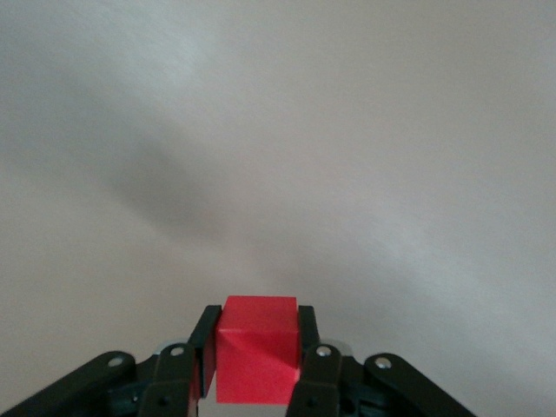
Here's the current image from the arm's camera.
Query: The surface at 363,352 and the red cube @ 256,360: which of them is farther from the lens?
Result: the surface at 363,352
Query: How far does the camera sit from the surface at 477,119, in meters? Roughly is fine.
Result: 0.27 m
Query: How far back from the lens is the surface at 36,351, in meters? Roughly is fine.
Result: 0.29 m
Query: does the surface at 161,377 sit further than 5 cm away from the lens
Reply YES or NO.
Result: YES
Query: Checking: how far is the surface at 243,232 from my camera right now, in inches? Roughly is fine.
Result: 11 in
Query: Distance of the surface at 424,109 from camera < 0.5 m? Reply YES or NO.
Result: YES
